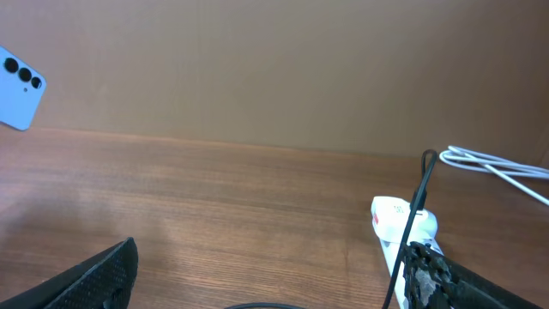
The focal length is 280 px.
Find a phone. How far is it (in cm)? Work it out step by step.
Location: (21, 81)
Edges: (23, 62), (23, 130)
Size in pixels = 130 - 62 = 68 px
Real size ~ 7.1 cm
Depth = focal length * real size / size in pixels = 280 * 7.1 / 68 = 29.2 cm
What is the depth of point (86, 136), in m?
0.646
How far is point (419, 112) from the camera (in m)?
0.579
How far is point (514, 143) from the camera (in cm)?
58.4
